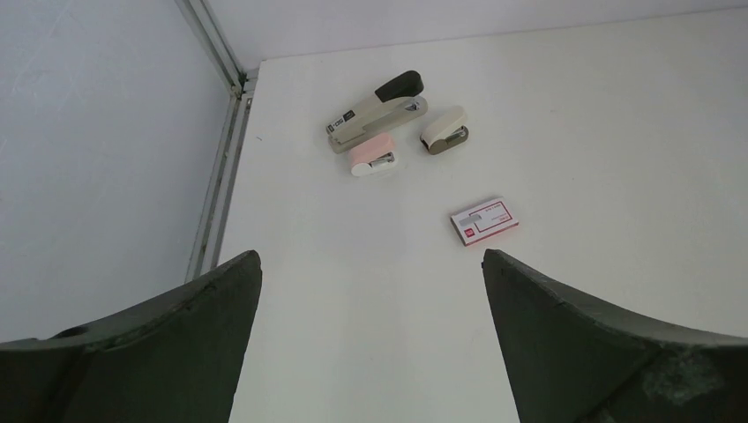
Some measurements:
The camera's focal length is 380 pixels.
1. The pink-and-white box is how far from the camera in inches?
17.4 inches
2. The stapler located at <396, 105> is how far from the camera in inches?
20.3 inches
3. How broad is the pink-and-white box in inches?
1.6 inches
